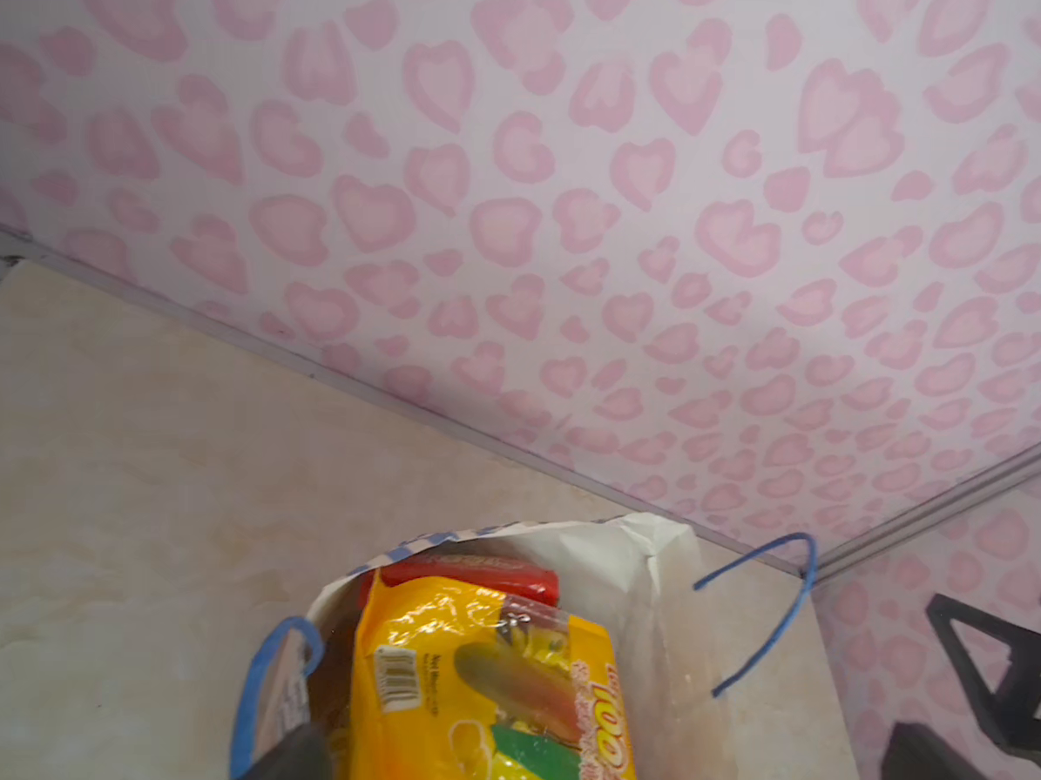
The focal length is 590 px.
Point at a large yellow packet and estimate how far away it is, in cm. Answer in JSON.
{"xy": [494, 768], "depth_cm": 29.0}
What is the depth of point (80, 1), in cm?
40.7
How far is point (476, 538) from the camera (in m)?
0.392
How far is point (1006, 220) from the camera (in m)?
0.585
